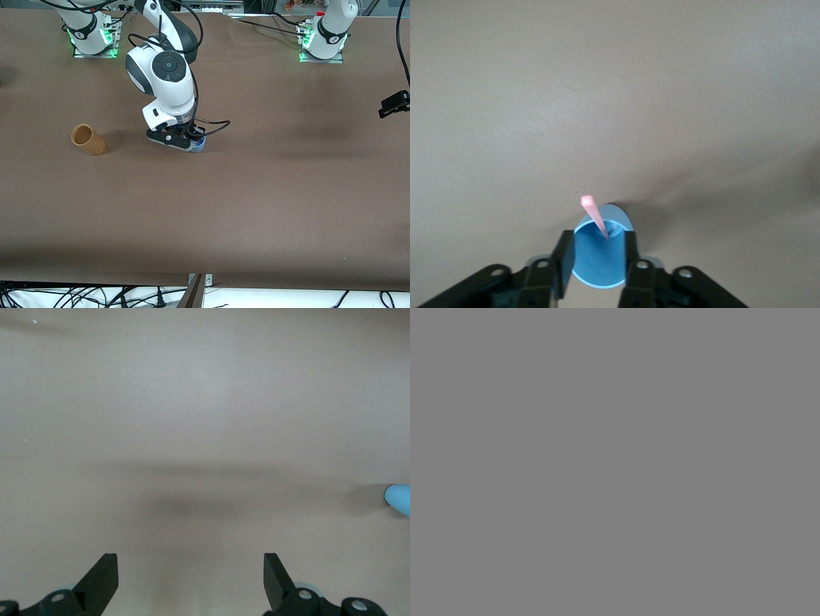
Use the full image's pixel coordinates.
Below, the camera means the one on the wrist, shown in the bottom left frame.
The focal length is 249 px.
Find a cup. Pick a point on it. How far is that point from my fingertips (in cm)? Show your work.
Where the fingertips would meet: pixel (191, 558), depth ≈ 16.4 cm
Cup: pixel (398, 499), depth ≈ 57.5 cm
Ahead = object depth − fingertip depth = 57.5 − 16.4 = 41.1 cm
Right of the fingertips ≈ 45.7 cm
Down from the fingertips ≈ 1.9 cm
Straight-line distance = √(ahead² + right² + down²) = √(41.1² + 45.7² + 1.9²) = 61.5 cm
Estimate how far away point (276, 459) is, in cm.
58.4
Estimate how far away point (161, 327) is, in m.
0.50
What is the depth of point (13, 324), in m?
0.49
